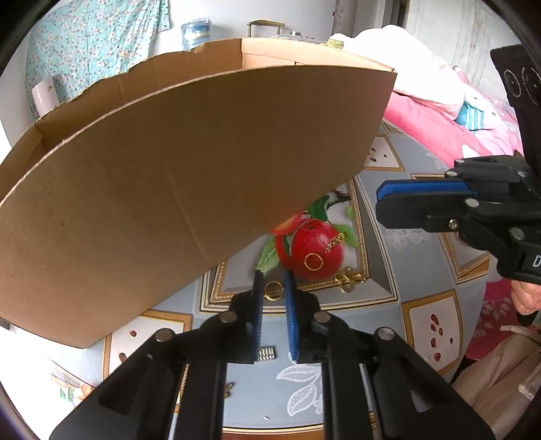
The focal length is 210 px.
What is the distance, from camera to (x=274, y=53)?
0.179m

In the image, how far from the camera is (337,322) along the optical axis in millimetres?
73

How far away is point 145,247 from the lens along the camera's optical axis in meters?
0.076

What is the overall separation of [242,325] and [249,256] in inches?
2.70

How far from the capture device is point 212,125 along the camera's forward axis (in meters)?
0.059

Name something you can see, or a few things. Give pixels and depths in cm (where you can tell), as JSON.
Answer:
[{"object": "patterned bench", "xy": [380, 321], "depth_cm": 11.4}, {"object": "gold ring", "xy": [272, 291]}]

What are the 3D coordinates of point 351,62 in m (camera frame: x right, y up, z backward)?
(0.069, 0.143, -0.127)

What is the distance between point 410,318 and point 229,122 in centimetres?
15.8

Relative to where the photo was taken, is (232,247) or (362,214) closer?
(232,247)

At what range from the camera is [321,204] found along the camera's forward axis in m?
0.169

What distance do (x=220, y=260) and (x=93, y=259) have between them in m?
0.082

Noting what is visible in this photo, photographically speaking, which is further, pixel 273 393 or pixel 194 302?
pixel 194 302

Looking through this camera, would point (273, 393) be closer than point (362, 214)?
Yes

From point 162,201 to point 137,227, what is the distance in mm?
14

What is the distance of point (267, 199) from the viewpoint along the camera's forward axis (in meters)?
0.116

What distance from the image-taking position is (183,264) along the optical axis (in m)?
0.104

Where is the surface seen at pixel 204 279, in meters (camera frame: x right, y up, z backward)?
(-0.044, -0.033, -0.128)

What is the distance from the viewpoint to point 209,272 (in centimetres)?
13.1
